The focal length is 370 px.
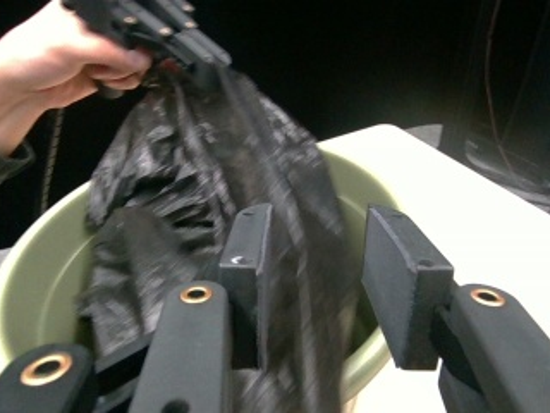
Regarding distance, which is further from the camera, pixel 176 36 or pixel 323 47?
pixel 323 47

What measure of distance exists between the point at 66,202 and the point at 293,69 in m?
1.170

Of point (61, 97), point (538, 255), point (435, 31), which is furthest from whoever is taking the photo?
point (435, 31)

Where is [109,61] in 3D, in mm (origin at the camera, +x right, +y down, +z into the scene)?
(-119, -105, 269)

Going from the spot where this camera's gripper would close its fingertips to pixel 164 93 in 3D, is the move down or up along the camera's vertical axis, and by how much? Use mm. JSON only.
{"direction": "up", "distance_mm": 88}

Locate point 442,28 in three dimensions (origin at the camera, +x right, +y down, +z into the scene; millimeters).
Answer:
(651, -691, 1433)

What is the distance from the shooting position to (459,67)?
1494 mm

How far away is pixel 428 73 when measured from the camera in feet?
4.988

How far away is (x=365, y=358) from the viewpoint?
0.479 ft

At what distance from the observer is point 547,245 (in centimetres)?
43.1

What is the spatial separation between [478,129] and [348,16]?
81.7 centimetres

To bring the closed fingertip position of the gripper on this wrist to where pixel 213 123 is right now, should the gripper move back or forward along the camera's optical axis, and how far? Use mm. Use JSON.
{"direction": "forward", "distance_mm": 123}

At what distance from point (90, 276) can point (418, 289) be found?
0.220 meters

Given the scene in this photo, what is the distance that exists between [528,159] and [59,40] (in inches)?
70.06

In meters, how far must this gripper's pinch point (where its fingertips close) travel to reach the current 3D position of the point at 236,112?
0.138

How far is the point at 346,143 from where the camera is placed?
66.3 centimetres

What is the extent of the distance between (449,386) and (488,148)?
185.8cm

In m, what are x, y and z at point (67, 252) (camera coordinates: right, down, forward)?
(-0.128, 0.028, 0.231)

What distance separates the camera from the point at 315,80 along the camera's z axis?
4.412ft

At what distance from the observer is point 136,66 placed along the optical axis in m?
0.272

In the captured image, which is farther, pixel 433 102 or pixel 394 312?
pixel 433 102

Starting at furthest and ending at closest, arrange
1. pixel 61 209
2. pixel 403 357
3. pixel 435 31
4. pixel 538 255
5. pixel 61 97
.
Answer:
pixel 435 31, pixel 538 255, pixel 61 97, pixel 61 209, pixel 403 357

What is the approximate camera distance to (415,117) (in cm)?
162.6

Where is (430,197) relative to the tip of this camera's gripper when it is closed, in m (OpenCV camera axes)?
(0.209, -0.022, 0.411)

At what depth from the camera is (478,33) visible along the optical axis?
1.383m

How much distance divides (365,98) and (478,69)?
1.546ft
